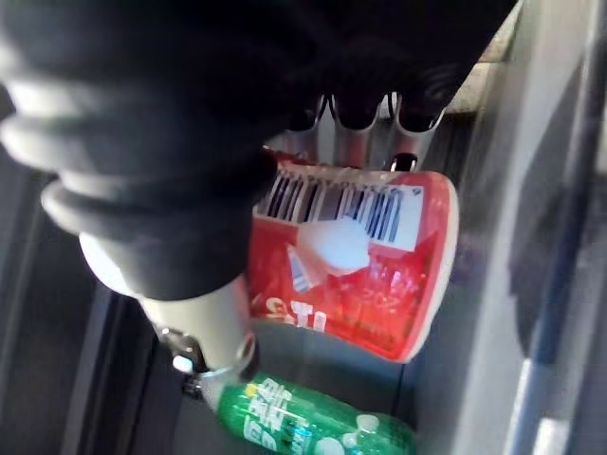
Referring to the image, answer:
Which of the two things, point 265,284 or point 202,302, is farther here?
point 265,284

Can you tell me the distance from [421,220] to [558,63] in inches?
3.84

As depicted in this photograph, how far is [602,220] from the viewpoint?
81mm

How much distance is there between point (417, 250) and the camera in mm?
85

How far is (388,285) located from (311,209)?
0.111 feet

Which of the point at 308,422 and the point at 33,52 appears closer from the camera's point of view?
the point at 33,52

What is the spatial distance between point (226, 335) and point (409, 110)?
0.321 feet

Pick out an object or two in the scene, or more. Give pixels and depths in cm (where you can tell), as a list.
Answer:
- green bottle (314, 427)
- red gum tub (370, 275): 8.8 cm

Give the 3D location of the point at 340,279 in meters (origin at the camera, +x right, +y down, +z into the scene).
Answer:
(0.014, 0.013, 0.090)

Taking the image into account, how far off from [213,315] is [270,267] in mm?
27

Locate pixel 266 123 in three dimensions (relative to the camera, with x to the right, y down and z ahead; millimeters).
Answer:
(-6, -22, 56)

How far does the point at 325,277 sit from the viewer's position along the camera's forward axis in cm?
9.1

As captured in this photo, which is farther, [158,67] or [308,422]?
[308,422]

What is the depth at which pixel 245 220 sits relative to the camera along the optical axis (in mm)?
64

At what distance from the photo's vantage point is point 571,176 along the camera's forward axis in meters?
0.09

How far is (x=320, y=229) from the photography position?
0.09m

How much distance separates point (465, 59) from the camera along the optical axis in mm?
73

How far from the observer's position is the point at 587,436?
77 millimetres
